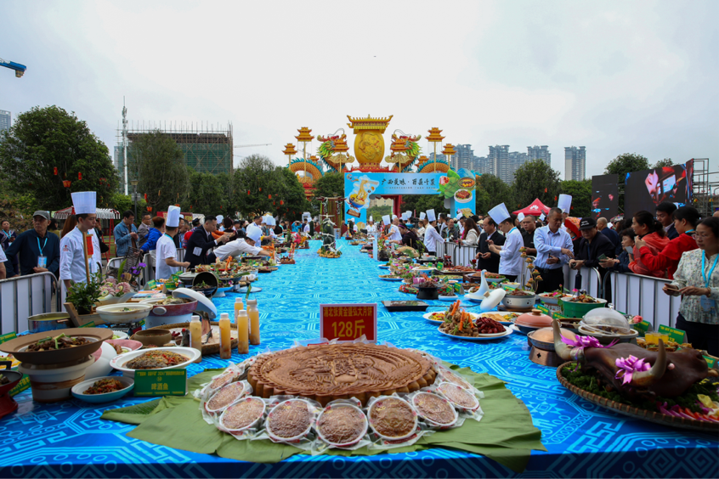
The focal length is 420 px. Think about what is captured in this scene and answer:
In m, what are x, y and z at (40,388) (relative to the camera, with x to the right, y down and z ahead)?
(-1.45, 0.68, 1.90)

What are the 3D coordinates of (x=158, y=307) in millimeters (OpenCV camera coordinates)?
(-1390, 467, 2881)

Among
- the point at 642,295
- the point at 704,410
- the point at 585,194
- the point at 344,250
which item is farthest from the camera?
the point at 585,194

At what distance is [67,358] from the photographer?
186 centimetres

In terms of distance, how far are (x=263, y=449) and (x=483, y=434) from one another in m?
0.84

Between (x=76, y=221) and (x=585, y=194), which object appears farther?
(x=585, y=194)

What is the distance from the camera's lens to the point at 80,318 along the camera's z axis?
110 inches

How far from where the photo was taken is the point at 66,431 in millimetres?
1666

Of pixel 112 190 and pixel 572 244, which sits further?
pixel 112 190

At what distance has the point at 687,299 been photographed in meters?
2.99

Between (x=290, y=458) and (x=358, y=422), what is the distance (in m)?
0.29

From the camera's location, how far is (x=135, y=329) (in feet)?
9.95

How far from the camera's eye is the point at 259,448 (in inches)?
60.1

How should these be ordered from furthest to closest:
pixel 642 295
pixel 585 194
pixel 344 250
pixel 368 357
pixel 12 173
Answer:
pixel 585 194 → pixel 12 173 → pixel 344 250 → pixel 642 295 → pixel 368 357

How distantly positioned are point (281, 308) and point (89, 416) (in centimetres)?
235

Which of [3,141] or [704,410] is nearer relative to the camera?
[704,410]

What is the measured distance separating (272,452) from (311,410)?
24 centimetres

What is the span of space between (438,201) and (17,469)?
40.0 meters

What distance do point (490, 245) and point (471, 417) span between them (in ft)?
17.2

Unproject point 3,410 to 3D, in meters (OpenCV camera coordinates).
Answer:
(-1.51, 0.73, 1.77)

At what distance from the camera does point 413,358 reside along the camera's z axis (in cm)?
221

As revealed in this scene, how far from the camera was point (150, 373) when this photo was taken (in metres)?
2.01

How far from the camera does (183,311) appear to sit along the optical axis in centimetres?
304
